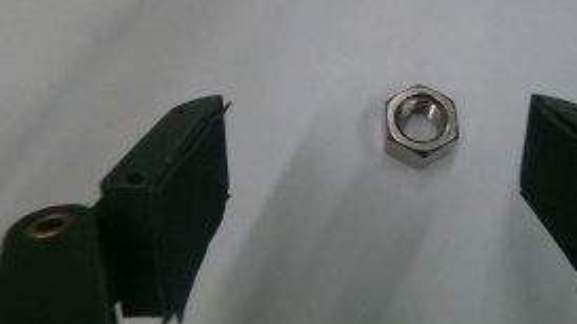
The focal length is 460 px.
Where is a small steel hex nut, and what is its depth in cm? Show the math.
Location: (420, 99)
Edges: (418, 85), (424, 164)
Apparent size = sqrt((424 - 418)**2 + (164 - 85)**2) = 79 px
Actual size ~ 2.3 cm
Depth = focal length * actual size / apparent size = 460 * 2.3 / 79 = 13.4 cm
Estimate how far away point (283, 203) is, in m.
0.131
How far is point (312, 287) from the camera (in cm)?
12.1
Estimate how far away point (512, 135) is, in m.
0.138
